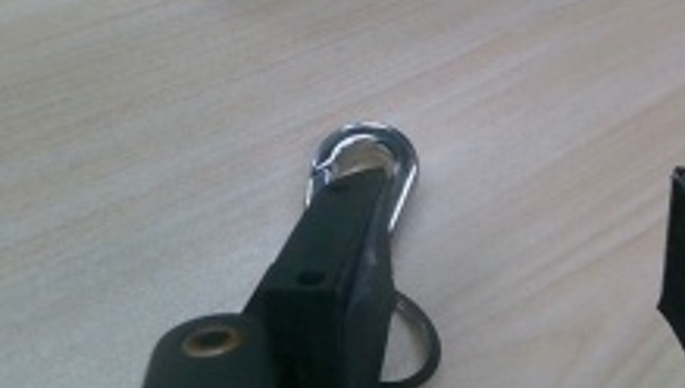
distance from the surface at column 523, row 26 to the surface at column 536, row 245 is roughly 67 millimeters
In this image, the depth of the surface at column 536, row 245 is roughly 157 millimeters.
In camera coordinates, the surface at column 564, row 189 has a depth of 165 millimeters.
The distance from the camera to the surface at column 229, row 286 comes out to 146 millimeters.
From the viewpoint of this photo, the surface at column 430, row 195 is 160 millimeters away.
